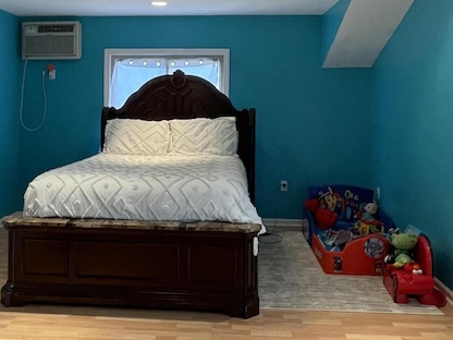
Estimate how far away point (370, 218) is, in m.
4.63
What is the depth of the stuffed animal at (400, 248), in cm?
360.9
